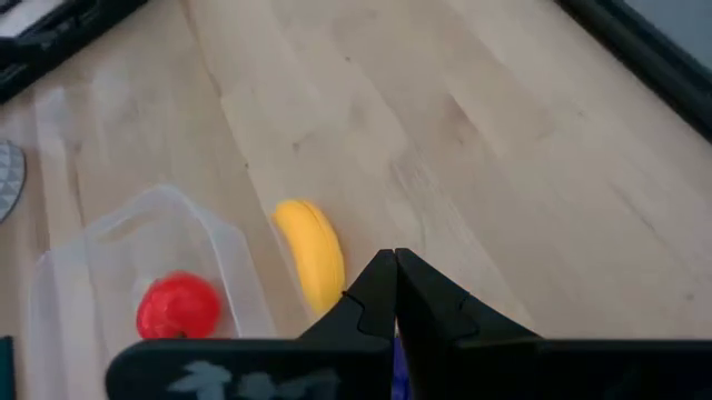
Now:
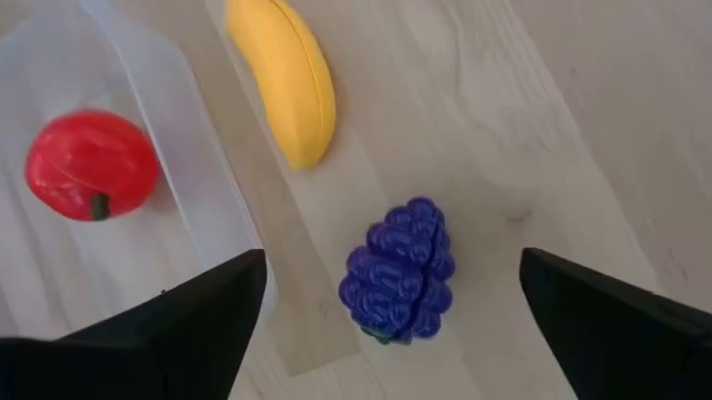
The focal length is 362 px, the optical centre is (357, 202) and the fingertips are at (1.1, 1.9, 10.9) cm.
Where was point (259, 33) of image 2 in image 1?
[297, 226]
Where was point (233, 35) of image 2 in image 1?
[278, 223]
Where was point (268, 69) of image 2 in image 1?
[302, 248]
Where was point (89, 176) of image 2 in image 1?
[177, 319]
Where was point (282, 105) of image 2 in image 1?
[310, 269]
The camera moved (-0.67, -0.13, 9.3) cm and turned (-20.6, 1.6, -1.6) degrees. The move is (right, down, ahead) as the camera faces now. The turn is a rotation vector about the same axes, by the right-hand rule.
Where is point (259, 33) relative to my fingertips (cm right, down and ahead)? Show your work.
Match in image 1: (297, 226)
Lens distortion: small
With the camera's turn undone = (297, 226) rotated by (20.6, -1.6, 1.6) degrees = (285, 90)
Disparity in y = 90 - 33 = 57 px
Pixels from centre = 90 - 202 = -112 px
Depth = (focal length * move down - pixels from centre * move ahead) / disparity = (362 * (-0.13) - (-112) * 9.3) / 57 = (-47.06 - (-1041.6)) / 57 = 994.54 / 57 = 17.4 cm
Right of the camera = (x - centre x) * depth / focal length = (259 - 357) * 17.4 / 362 = -4.7 cm
Down from the camera = (y - centre y) * depth / focal length = (33 - 202) * 17.4 / 362 = -8.1 cm
From the fingertips = (right, down, depth) - fingertips = (-4.7, -8.1, 17.4) - (1.1, 1.9, 10.9) = (-5.8, -10.0, 6.5) cm
Between the fingers? no
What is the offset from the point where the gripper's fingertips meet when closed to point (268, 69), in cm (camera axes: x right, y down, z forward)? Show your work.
Match in image 1: (302, 248)
Lens distortion: small
With the camera's turn undone = (302, 248) rotated by (20.6, -1.6, 1.6) degrees = (291, 114)
Disparity in y = 114 - 69 = 45 px
Pixels from centre = 114 - 202 = -88 px
Depth = (focal length * move down - pixels from centre * move ahead) / disparity = (362 * (-0.13) - (-88) * 9.3) / 45 = (-47.06 - (-818.4)) / 45 = 771.34 / 45 = 17.1 cm
Right of the camera = (x - centre x) * depth / focal length = (268 - 357) * 17.1 / 362 = -4.2 cm
Down from the camera = (y - centre y) * depth / focal length = (69 - 202) * 17.1 / 362 = -6.3 cm
From the fingertips = (right, down, depth) - fingertips = (-4.2, -6.3, 17.1) - (1.1, 1.9, 10.9) = (-5.3, -8.2, 6.2) cm
Between the fingers? no
